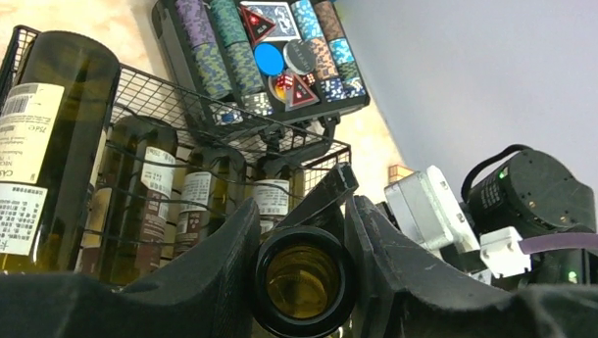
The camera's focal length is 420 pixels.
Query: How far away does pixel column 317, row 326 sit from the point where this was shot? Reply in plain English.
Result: Roughly 0.104 m.
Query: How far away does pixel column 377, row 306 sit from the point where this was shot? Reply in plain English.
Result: Around 0.094 m.
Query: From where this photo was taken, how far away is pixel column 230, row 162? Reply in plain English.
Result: Roughly 0.522 m.
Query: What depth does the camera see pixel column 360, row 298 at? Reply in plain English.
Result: Maybe 0.117 m.
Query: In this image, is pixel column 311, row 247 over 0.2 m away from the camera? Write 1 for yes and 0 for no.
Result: 0
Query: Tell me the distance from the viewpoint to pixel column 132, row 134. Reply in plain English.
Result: 0.454 m.
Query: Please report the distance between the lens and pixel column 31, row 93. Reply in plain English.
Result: Its depth is about 0.312 m.
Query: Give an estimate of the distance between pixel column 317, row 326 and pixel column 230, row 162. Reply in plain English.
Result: 0.430 m
